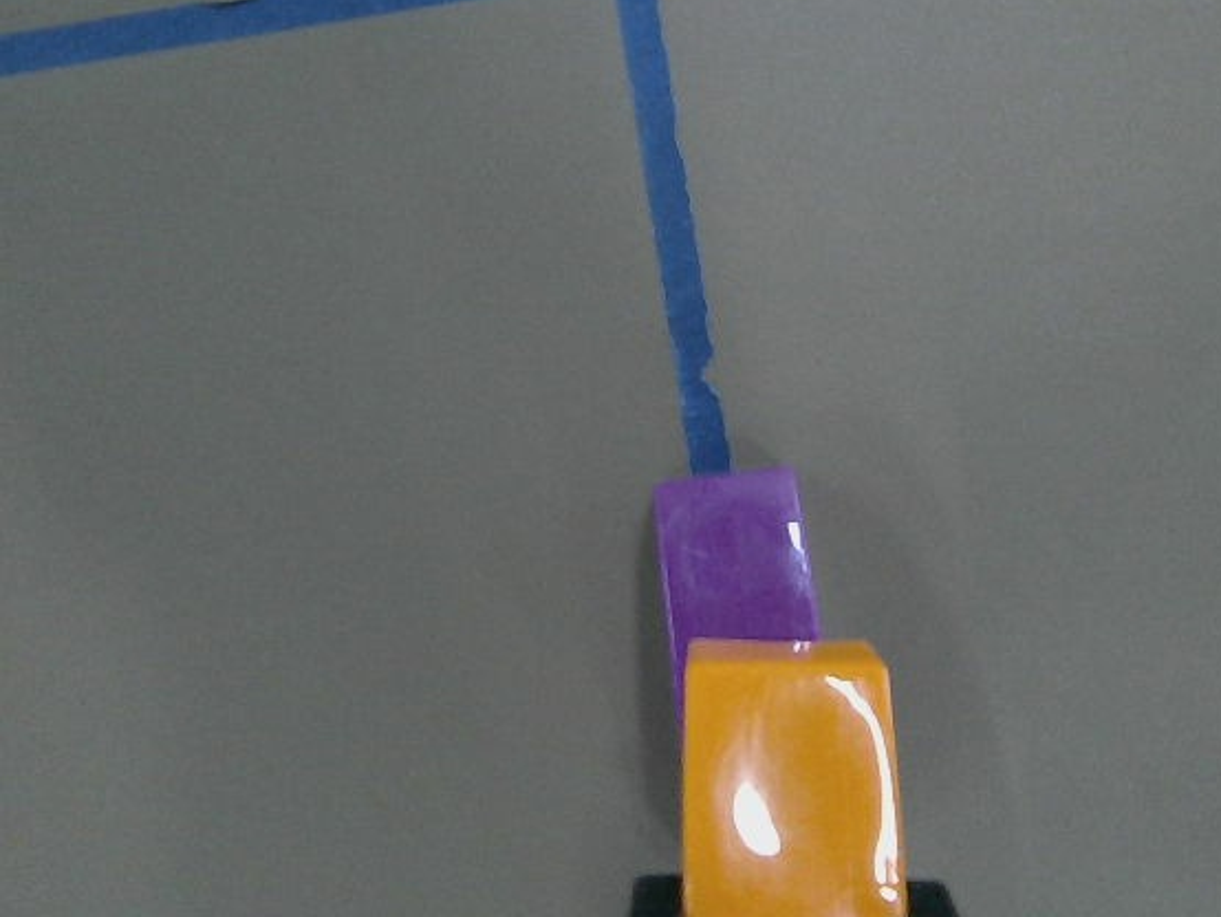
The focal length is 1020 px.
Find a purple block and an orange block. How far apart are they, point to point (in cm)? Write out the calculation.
Purple block: at (732, 547), depth ~ 22.1 cm
Orange block: at (790, 741), depth ~ 15.3 cm
Offset in the image plane ~ 2.0 cm
Depth offset = 22.1 - 15.3 = 6.8 cm
Straight-line distance = sqrt(offset in the image plane**2 + depth offset**2) = sqrt(2.0**2 + 6.8**2) = 7.1 cm
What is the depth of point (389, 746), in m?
0.236
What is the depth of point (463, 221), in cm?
24.2
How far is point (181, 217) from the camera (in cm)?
24.2
